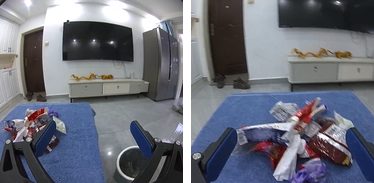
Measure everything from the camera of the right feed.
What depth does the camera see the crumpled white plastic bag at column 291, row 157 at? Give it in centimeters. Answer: Roughly 23.2 cm
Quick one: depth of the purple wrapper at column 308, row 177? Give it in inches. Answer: Roughly 7.8 in
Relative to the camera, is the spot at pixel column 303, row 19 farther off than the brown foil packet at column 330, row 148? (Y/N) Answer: Y
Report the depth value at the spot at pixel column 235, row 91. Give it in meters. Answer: Roughly 1.829 m
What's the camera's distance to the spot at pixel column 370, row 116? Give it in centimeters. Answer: Roughly 37.6 cm
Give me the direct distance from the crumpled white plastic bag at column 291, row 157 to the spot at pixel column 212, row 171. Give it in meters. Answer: Roughly 0.195 m
